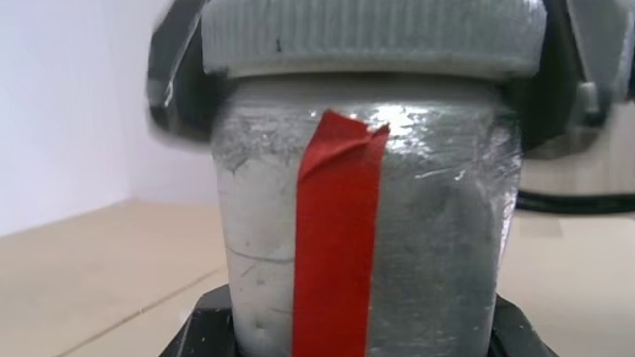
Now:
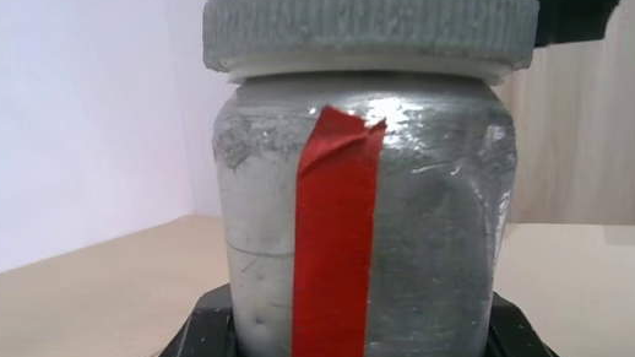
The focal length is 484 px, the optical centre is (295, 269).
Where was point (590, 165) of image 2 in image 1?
hidden
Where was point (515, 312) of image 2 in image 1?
on the gripper
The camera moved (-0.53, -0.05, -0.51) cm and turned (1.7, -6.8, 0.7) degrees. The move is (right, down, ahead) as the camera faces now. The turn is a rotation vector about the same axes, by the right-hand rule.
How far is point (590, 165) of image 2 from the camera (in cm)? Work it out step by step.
In image 1: hidden, so can't triangulate
Estimated depth ≈ 77.7 cm
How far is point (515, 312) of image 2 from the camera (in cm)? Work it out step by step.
In image 1: it moves with the camera, so can't triangulate
Estimated depth ≈ 7.7 cm
